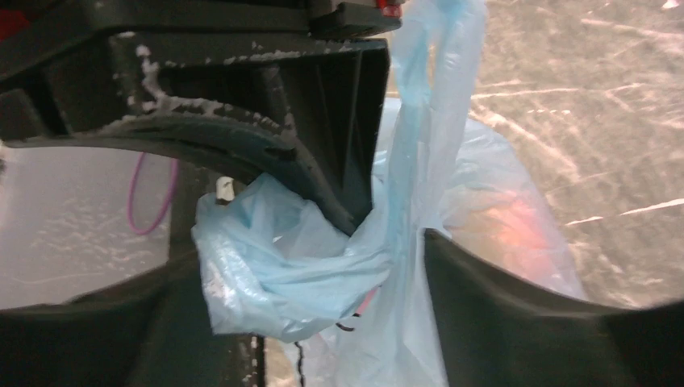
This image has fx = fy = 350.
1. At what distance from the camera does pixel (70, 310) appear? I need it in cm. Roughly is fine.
6 centimetres
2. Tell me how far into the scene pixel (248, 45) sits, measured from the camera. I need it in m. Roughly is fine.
0.07 metres
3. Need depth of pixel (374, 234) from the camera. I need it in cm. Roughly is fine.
13 centimetres
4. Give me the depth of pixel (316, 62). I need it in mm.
101 millimetres
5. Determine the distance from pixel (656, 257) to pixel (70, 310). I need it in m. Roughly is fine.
0.35 metres
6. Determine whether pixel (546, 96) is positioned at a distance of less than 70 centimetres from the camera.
yes
